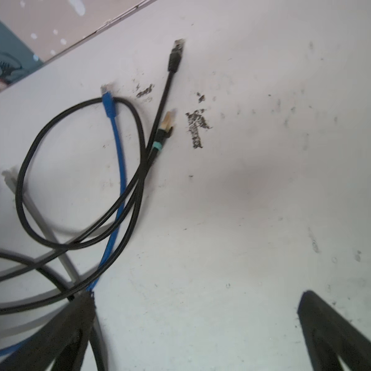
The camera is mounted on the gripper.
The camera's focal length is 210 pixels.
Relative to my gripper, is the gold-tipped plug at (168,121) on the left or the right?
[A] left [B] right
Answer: A
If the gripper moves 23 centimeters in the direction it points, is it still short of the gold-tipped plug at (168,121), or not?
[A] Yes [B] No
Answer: B
